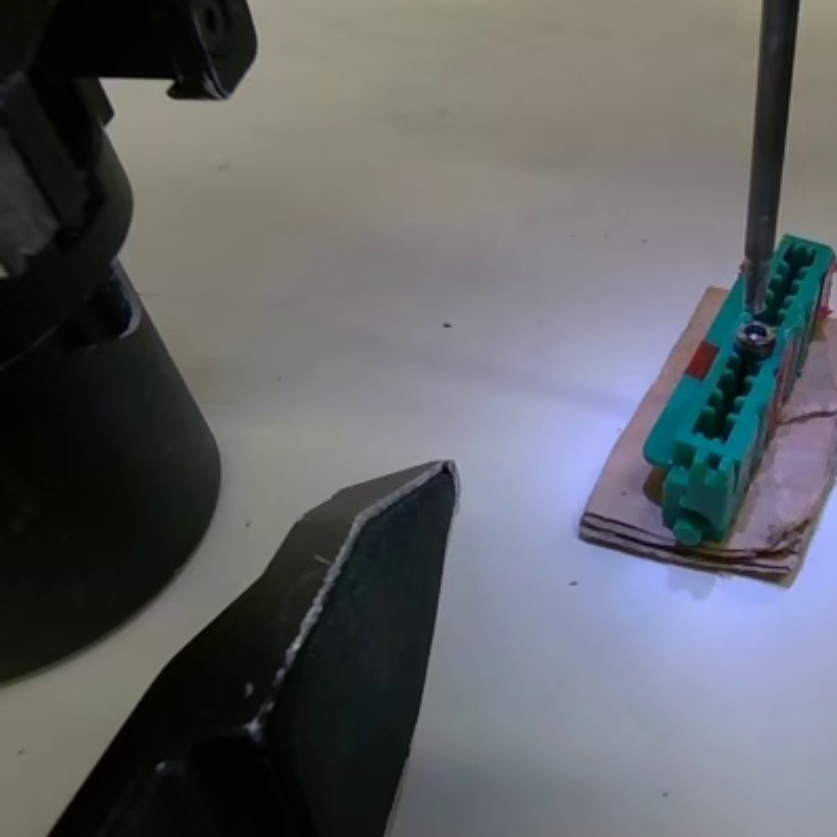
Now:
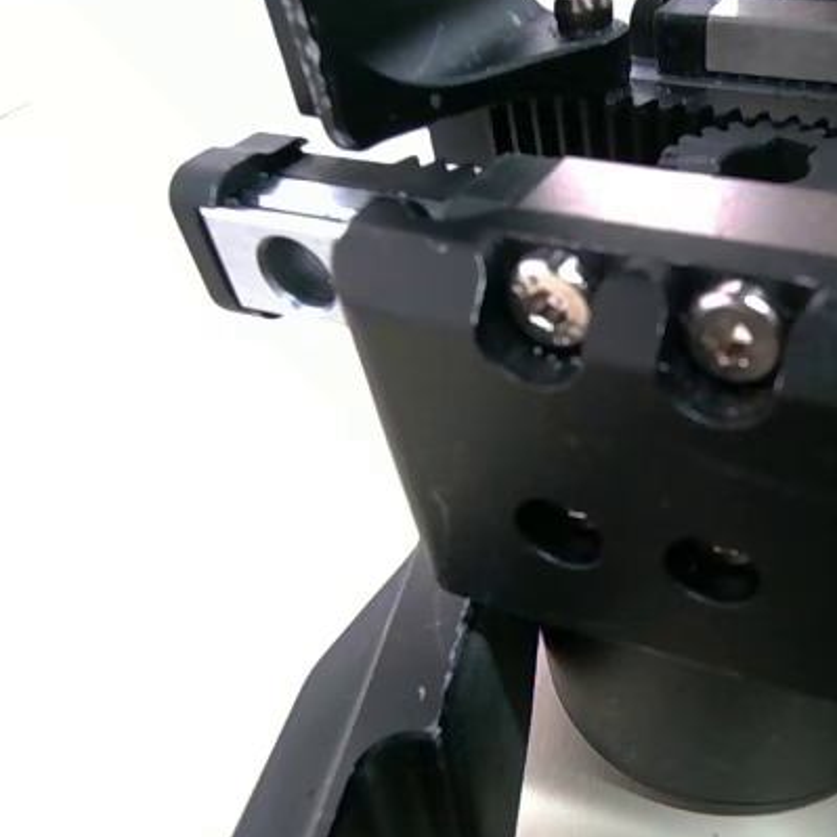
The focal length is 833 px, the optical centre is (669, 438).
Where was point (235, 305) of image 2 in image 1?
out of view
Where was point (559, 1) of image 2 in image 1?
out of view
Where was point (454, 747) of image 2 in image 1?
on the gripper
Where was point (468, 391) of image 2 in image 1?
out of view
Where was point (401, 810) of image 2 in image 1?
on the gripper
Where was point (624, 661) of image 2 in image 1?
on the gripper
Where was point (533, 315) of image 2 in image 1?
out of view
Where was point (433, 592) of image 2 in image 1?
on the gripper
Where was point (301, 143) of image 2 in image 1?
out of view
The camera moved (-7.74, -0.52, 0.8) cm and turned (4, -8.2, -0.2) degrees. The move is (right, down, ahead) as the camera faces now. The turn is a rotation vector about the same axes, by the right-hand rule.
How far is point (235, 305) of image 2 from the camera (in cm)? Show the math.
In image 1: out of view, so can't triangulate
Depth ≈ 6.6 cm
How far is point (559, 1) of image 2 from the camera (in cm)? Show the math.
In image 1: out of view, so can't triangulate
Depth ≈ 6.7 cm
